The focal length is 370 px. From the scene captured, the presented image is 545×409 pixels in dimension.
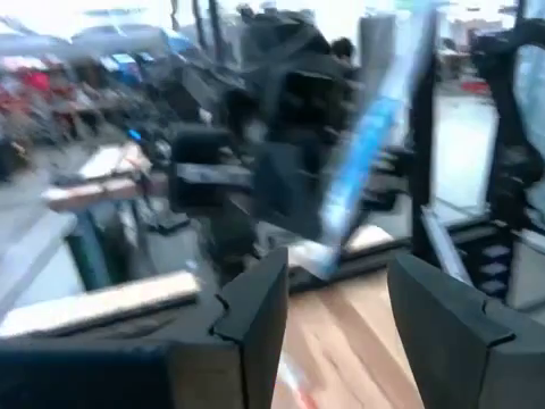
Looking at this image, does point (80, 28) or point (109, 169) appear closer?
point (109, 169)

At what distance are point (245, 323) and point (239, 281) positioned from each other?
0.020 meters

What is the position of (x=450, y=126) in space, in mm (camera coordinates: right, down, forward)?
(2600, -1138, 5155)

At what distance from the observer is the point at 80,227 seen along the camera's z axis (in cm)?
154.0

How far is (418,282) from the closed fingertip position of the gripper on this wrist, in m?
0.030

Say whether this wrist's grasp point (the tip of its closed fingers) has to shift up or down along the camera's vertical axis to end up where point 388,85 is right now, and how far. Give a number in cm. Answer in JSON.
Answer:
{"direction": "up", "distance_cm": 6.9}

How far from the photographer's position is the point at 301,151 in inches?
10.44

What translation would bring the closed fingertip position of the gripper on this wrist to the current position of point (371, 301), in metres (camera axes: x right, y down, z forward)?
(0.148, 0.144, 0.499)

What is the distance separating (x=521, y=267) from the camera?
6.562 feet

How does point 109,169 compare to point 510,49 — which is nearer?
point 510,49

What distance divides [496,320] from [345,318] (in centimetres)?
54.7

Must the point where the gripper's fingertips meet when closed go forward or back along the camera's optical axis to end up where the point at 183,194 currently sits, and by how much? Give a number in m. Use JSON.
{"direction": "forward", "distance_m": 0.158}

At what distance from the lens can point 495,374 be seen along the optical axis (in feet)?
0.176

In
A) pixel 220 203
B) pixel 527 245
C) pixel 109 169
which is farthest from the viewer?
pixel 527 245

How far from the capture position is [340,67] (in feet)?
0.896

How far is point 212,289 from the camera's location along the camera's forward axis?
0.667m

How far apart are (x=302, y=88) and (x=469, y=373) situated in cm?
23.6

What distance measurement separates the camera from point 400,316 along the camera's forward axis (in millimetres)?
92

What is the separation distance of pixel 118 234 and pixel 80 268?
254 millimetres

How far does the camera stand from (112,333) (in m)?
0.604

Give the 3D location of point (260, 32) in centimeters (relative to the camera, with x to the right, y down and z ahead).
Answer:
(-0.9, -13.8, 29.8)

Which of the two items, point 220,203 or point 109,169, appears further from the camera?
point 109,169

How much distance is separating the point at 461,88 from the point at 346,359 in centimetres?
554.0

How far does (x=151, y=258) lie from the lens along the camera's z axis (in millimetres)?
2399

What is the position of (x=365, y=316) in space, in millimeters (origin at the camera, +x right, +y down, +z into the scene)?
(149, 179, 576)

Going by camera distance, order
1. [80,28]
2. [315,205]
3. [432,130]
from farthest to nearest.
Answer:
[80,28] > [432,130] > [315,205]

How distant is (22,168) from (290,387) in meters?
5.738
